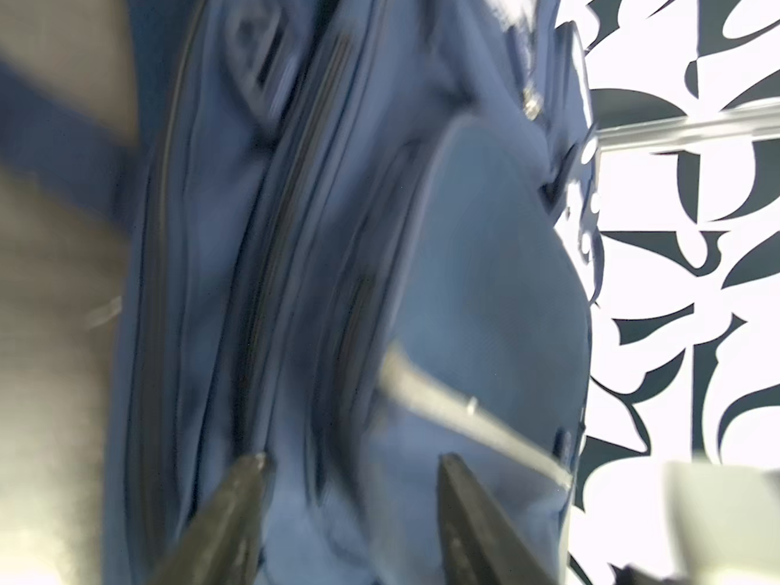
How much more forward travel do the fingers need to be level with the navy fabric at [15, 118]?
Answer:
about 2.3 in
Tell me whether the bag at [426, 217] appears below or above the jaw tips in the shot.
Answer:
above
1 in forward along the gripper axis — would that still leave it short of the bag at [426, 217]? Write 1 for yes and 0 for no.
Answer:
1
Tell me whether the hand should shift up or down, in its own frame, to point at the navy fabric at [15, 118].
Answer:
up
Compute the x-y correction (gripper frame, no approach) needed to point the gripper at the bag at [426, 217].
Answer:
right 1.1 in; up 1.7 in
